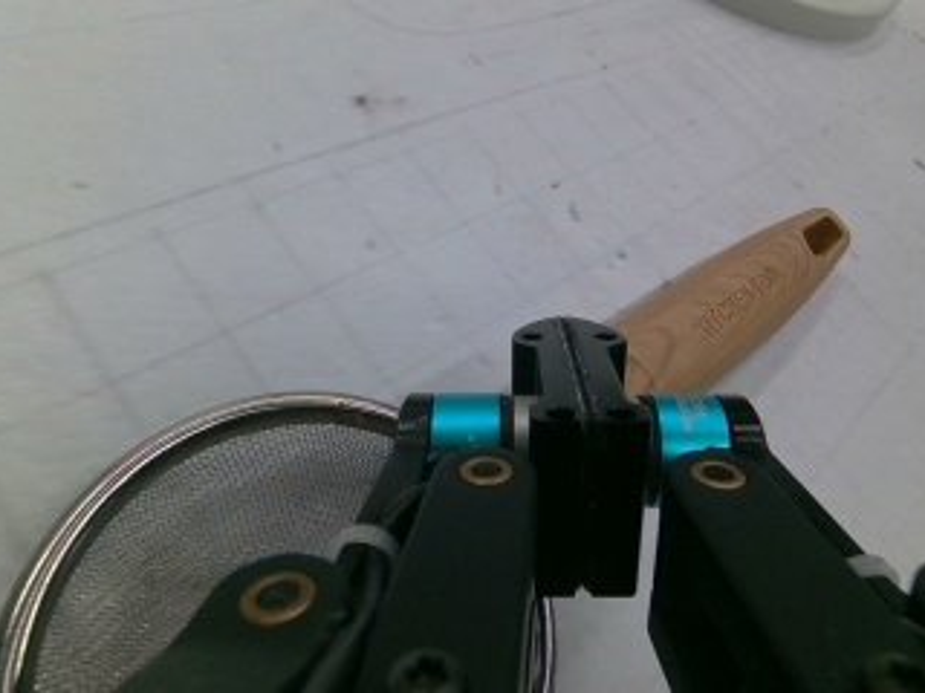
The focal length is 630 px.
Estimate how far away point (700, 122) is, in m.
0.205
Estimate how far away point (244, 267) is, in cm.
12.2
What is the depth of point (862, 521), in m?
0.146
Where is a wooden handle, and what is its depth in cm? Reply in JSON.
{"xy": [695, 324], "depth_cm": 12.7}
